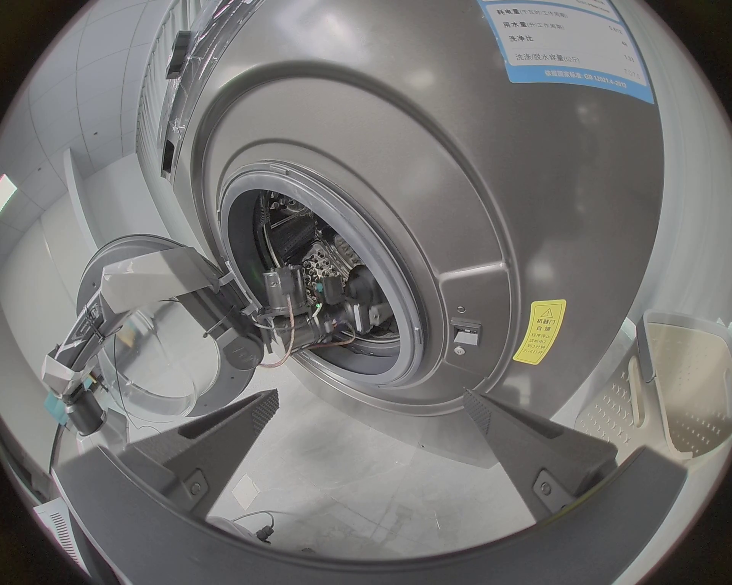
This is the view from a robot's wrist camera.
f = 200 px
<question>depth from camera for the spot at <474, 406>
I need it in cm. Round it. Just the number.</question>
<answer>8</answer>
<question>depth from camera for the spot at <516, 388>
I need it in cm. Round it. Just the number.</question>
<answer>13</answer>
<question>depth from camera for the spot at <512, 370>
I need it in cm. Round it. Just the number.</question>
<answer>12</answer>
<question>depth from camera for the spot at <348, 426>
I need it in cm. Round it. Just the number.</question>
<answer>53</answer>
